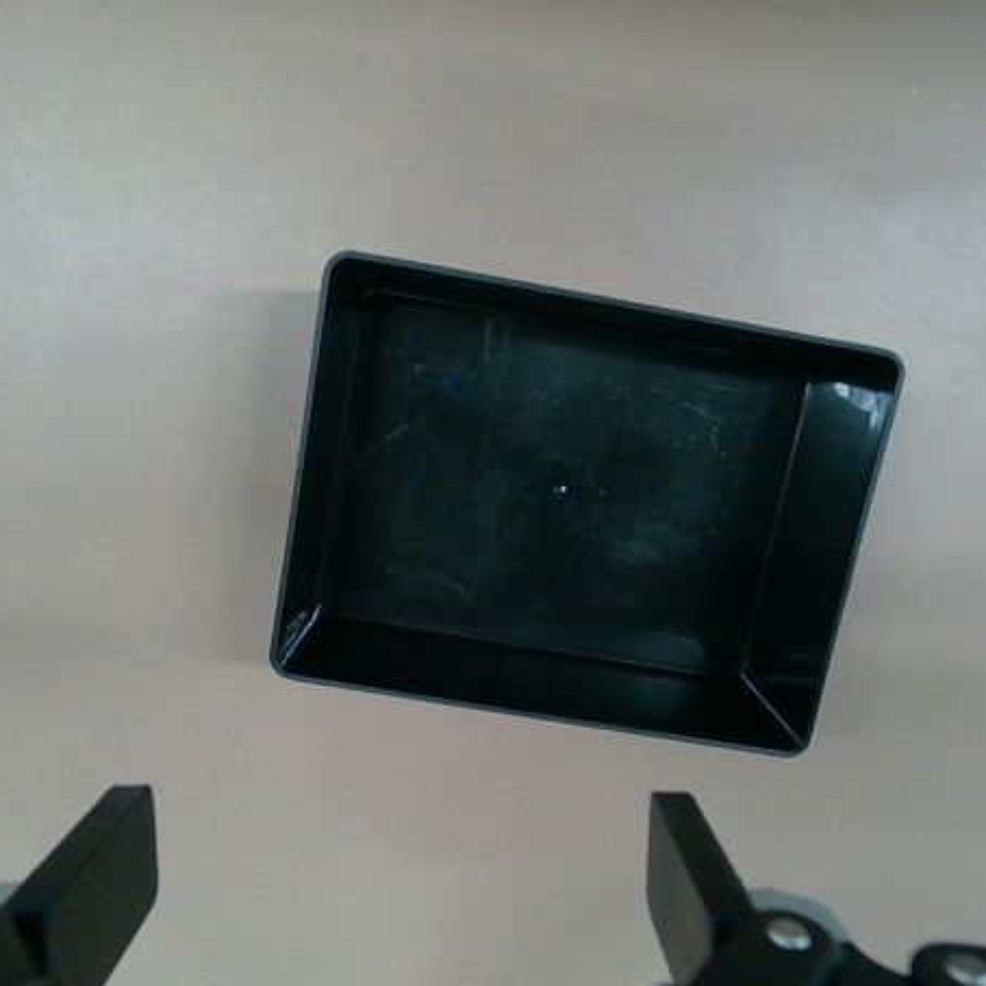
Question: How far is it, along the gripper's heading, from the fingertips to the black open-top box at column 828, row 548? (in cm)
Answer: 33.9 cm

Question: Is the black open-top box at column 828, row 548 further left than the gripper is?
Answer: Nope

